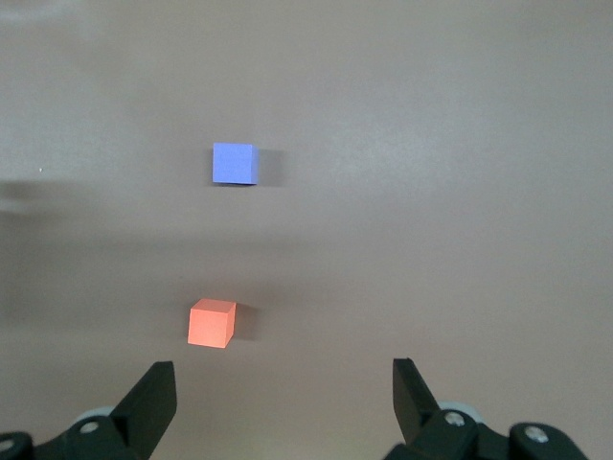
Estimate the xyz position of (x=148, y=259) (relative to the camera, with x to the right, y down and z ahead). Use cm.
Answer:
(-28.5, 4.9, 65.7)

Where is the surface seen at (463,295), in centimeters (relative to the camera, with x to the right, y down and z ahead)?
(26.7, 11.1, 64.0)

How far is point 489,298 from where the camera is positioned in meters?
0.639

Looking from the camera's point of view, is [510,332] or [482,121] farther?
[510,332]

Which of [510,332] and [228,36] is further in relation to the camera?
[510,332]

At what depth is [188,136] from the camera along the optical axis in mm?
625

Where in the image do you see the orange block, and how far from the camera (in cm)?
(212, 323), 60.3 cm

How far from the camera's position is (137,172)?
637mm

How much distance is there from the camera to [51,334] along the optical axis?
26.97 inches

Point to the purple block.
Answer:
(234, 162)

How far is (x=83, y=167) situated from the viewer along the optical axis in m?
0.640

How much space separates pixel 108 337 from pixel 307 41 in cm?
63.0

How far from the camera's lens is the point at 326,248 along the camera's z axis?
2.101ft

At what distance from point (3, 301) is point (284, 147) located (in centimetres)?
59.4

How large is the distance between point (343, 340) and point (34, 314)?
573 millimetres

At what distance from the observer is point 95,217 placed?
0.651 m

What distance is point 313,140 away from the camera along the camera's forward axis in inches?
24.27

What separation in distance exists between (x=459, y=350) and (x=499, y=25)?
542 millimetres
